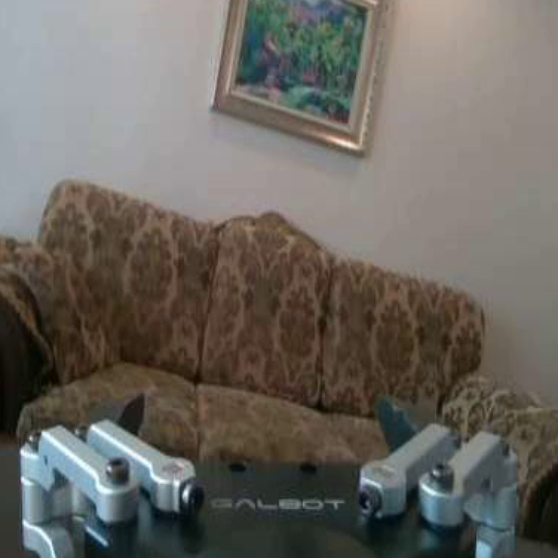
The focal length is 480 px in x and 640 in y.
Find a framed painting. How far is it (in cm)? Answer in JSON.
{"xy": [299, 67], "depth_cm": 239.3}
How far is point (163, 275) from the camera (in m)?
2.02
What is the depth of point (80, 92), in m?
2.27
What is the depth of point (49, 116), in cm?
225.9
